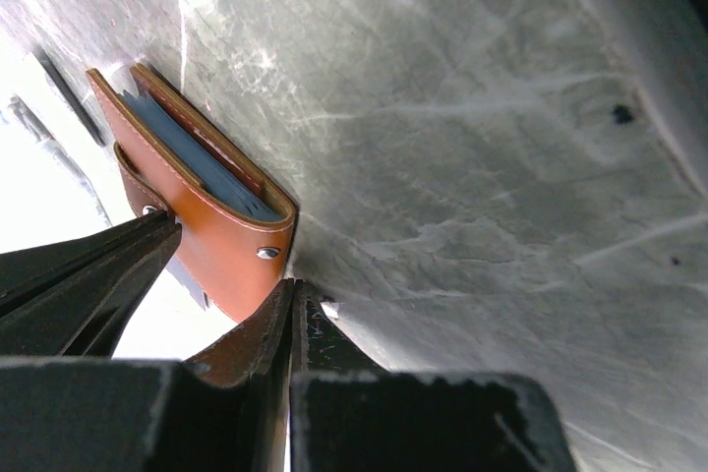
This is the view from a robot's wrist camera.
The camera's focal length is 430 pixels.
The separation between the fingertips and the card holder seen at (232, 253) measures 1 inch.
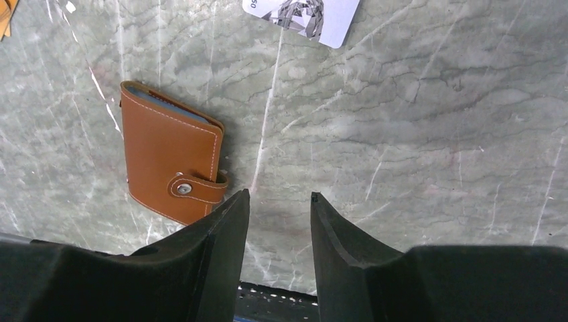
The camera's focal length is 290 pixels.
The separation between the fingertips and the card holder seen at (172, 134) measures 3 inches.
